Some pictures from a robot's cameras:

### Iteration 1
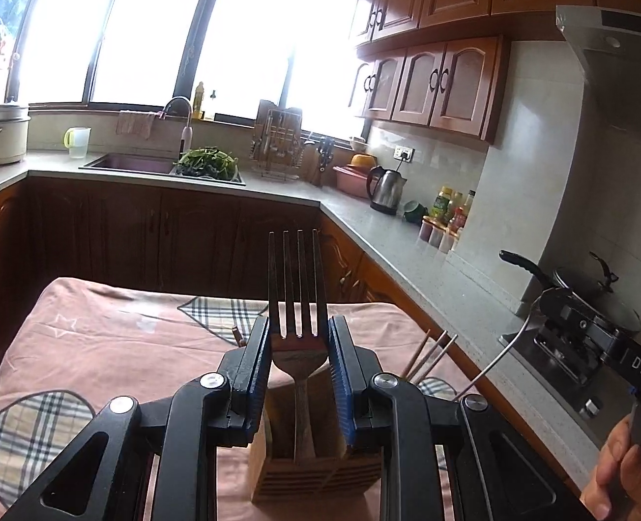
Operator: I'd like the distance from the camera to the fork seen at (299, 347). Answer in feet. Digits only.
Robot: 0.4
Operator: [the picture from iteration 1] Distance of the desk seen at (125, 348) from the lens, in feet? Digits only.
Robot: 1.3

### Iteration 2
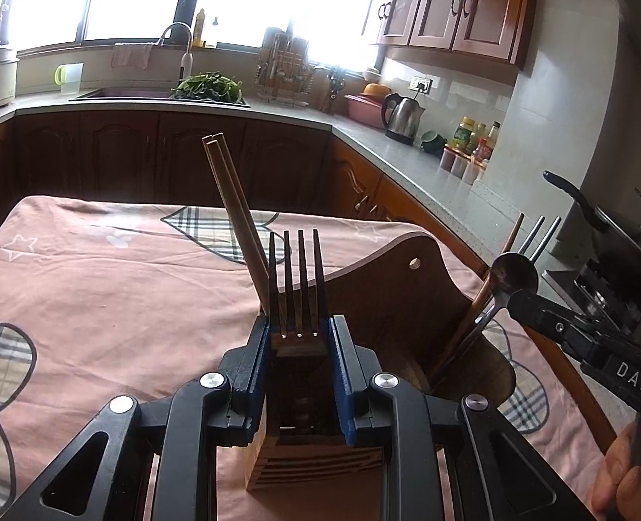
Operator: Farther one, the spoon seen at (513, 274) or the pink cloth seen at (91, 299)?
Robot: pink cloth
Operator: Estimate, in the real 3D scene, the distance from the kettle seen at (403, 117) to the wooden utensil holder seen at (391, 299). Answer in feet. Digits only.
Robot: 4.5
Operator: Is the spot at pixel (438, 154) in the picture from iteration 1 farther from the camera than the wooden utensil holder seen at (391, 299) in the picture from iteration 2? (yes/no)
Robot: yes
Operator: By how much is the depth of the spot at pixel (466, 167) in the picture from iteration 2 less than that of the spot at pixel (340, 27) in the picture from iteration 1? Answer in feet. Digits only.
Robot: 2.2
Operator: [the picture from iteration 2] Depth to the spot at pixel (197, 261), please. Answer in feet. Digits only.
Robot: 1.2
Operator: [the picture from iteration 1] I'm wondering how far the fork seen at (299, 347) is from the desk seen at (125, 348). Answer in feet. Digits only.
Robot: 1.4
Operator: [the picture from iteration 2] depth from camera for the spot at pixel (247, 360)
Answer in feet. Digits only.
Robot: 0.3
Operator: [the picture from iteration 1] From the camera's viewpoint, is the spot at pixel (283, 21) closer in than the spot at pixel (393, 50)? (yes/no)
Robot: no
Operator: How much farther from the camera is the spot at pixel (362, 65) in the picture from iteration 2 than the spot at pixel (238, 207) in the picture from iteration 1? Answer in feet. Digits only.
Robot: 1.4
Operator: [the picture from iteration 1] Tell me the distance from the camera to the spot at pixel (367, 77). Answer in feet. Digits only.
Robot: 5.1
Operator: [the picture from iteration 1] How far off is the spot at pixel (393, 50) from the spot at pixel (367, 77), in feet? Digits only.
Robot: 0.9
